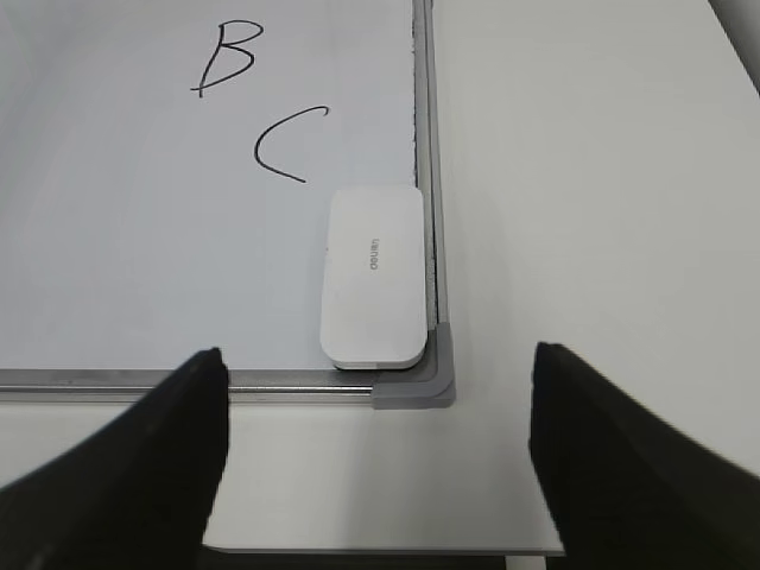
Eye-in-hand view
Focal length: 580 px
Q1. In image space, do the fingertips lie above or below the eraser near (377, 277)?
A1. below

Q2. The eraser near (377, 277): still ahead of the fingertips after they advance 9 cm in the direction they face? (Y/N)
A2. Y

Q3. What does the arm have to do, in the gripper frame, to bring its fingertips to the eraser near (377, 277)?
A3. right 0.4 cm, then down 7.9 cm, then forward 21.5 cm

